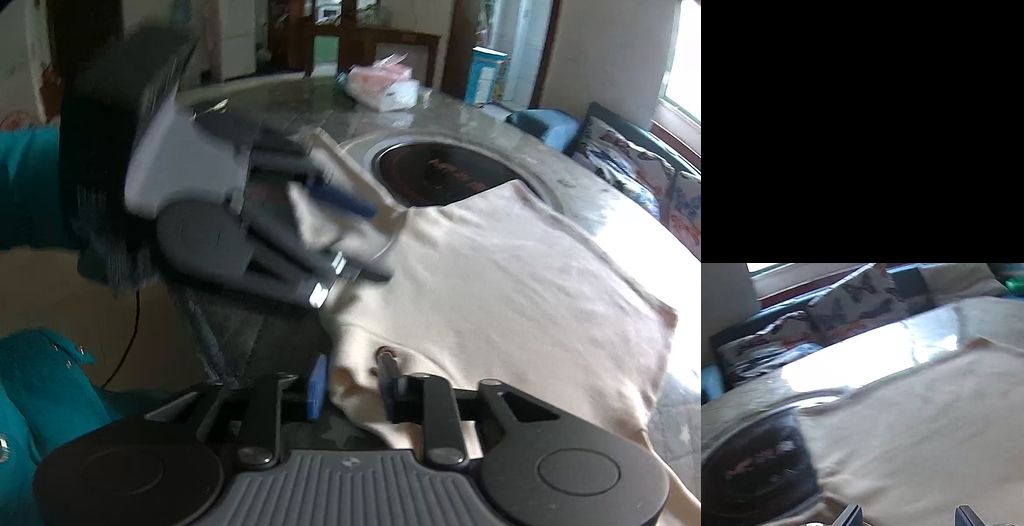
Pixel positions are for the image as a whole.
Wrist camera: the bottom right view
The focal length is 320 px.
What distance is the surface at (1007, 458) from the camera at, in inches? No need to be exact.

I'd estimate 8 inches.

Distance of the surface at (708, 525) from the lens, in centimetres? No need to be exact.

26 centimetres, roughly.

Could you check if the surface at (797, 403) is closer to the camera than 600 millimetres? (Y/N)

Y.

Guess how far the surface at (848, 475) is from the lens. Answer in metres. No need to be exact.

0.25 metres.

